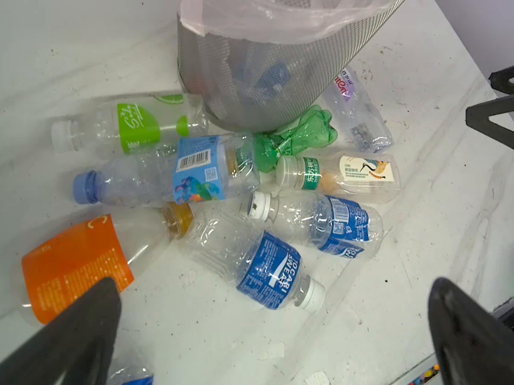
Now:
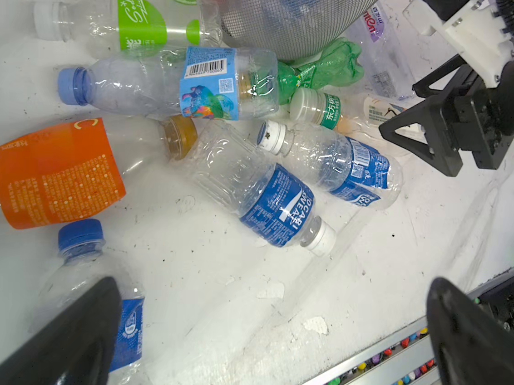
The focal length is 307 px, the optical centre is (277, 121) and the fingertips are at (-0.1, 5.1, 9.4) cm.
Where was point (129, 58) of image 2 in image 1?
[130, 158]
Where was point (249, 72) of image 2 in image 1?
[230, 158]
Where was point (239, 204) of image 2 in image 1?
[233, 275]
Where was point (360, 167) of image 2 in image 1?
[341, 224]
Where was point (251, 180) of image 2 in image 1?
[241, 252]
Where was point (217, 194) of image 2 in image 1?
[214, 268]
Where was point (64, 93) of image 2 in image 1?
[78, 195]
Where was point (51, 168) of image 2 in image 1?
[71, 267]
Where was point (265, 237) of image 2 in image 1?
[260, 302]
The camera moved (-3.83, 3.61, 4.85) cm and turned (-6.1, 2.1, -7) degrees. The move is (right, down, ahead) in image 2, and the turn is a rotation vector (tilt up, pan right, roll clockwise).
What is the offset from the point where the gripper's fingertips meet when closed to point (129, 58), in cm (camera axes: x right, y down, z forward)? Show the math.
Same point in image 1: (130, 158)
Lens distortion: small, but non-square pixels can throw off triangulation
Estimated depth ≈ 28.4 cm
Right of the camera ≈ -13.7 cm
Down from the camera ≈ -5.5 cm
From the fingertips = (right, down, depth) - fingertips = (-13.7, -5.5, 28.4) - (-0.1, 5.1, 9.4) = (-13.6, -10.6, 19.0) cm
Between the fingers? no
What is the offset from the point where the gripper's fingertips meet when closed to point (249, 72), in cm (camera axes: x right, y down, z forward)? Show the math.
Same point in image 1: (230, 158)
Lens distortion: small, but non-square pixels can throw off triangulation
Estimated depth ≈ 27.8 cm
Right of the camera ≈ -2.5 cm
Down from the camera ≈ -4.2 cm
From the fingertips = (right, down, depth) - fingertips = (-2.5, -4.2, 27.8) - (-0.1, 5.1, 9.4) = (-2.4, -9.3, 18.4) cm
Between the fingers? no
